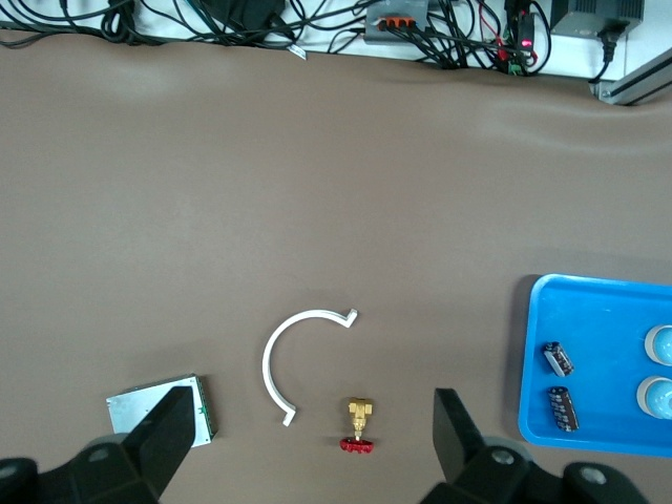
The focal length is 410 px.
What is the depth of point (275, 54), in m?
0.638
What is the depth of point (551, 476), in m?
0.105
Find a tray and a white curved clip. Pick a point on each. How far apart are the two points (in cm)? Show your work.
Tray: pixel (601, 319), depth ≈ 65.1 cm
White curved clip: pixel (313, 314), depth ≈ 60.6 cm
Gap across the image ≈ 46.1 cm
Depth gap = 65.1 - 60.6 = 4.5 cm
Total distance = √(gap across the image² + depth gap²) = √(46.1² + 4.5²) = 46.3 cm
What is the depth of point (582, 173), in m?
0.658
